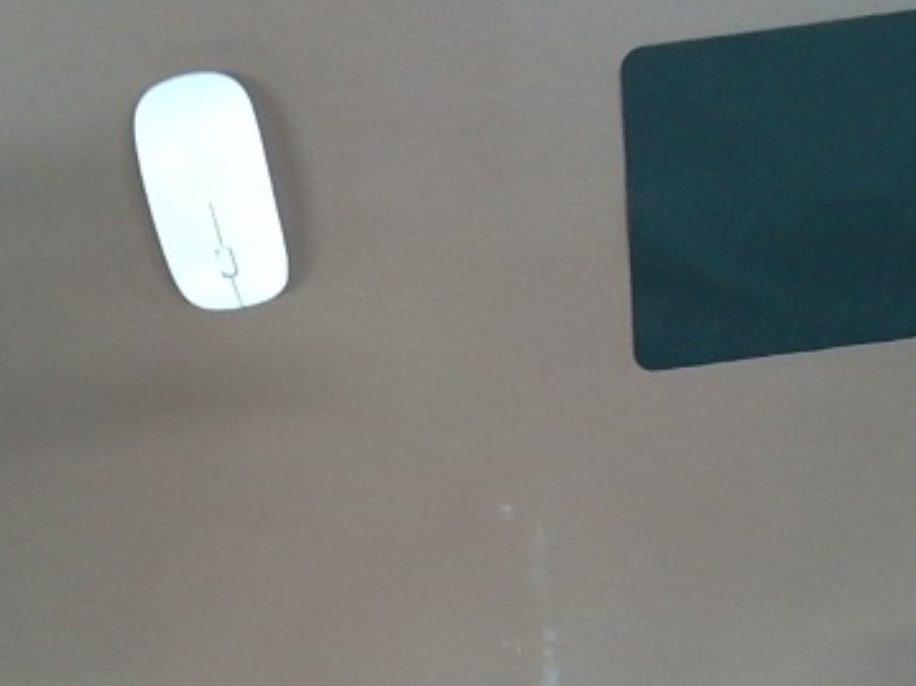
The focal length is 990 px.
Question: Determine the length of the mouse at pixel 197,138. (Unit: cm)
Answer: 11.3

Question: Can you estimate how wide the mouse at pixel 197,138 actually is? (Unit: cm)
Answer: 5.8

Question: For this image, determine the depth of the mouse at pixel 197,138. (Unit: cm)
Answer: 45.7

